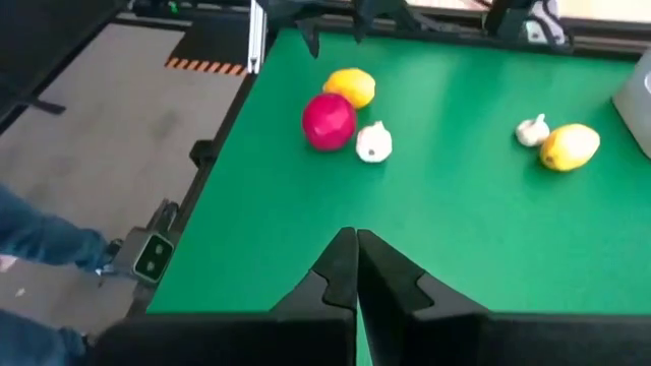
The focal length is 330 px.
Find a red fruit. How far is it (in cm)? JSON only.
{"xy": [329, 113], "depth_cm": 38.0}
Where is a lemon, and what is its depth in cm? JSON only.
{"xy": [351, 82], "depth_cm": 42.7}
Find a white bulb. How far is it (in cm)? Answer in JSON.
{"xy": [373, 147], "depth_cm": 38.6}
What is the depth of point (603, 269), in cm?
33.0
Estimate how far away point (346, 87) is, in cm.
42.7
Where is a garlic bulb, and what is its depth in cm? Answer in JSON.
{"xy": [532, 131], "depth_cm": 39.8}
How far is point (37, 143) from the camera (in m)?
1.59
